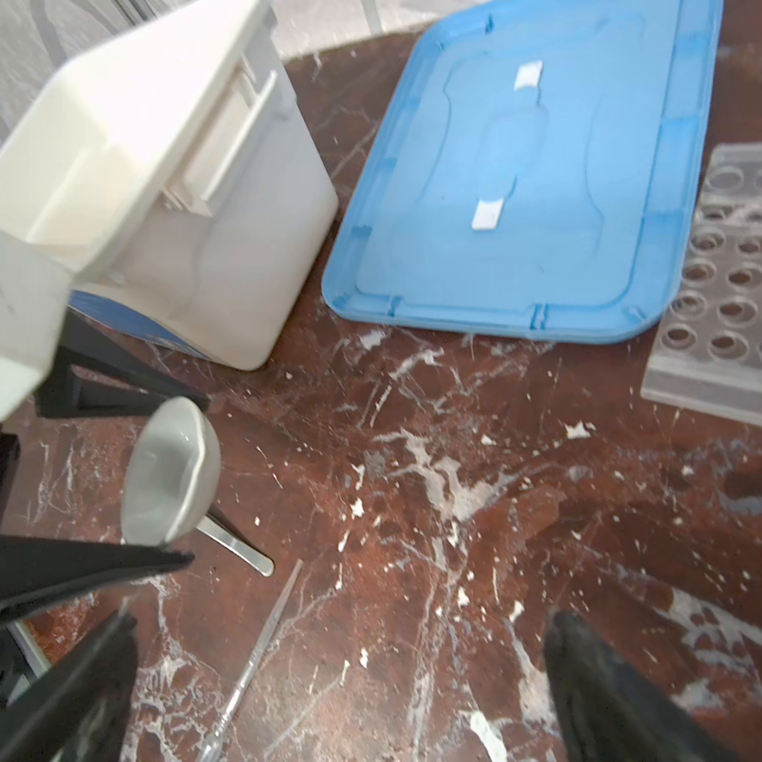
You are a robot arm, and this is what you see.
If we cropped this photo down to only its right half, would the short flat metal strip @ (x=239, y=547) still be in it?
=> No
From the camera's view, which way should the gripper move to reach the short flat metal strip @ (x=239, y=547): left or right?
=> Left
Stitching this image onto the right end of a panorama, would the dish @ (x=171, y=481) sit nearer the stitch line than the far edge?
=> Yes
